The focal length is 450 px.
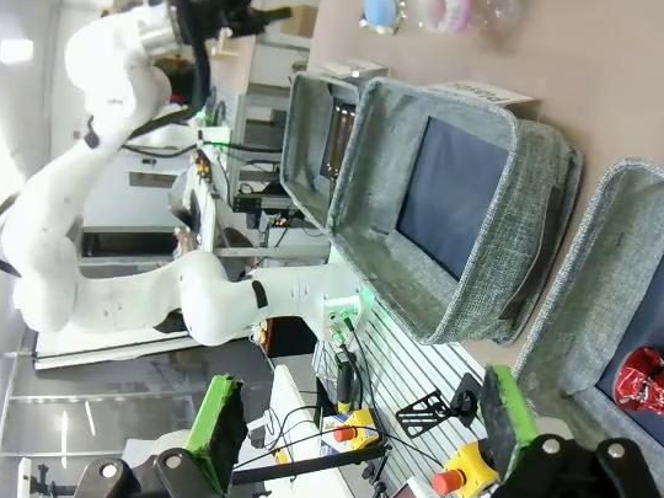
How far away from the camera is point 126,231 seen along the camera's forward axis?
5.304 metres

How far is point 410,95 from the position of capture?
0.506m

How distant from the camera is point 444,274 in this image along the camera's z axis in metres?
0.518

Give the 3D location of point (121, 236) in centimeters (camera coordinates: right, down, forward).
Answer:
(-266.4, -16.7, 522.7)

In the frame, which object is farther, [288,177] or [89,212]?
[89,212]

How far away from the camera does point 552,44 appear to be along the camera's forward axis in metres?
0.375

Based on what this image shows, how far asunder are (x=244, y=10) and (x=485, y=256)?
0.465m

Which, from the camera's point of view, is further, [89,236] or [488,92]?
[89,236]

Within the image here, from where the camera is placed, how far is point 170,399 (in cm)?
325.9

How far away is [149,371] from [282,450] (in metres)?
2.668

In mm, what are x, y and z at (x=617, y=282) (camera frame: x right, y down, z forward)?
(233, 26, 312)

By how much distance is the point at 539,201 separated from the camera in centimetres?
34.3

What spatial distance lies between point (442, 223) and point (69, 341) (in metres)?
3.443

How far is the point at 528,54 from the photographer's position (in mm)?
406

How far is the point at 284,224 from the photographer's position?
2.475m

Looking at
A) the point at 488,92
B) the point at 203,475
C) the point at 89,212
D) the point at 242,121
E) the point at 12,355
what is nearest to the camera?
the point at 203,475

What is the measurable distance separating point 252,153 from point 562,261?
192.7 cm

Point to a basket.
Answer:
(454,198)
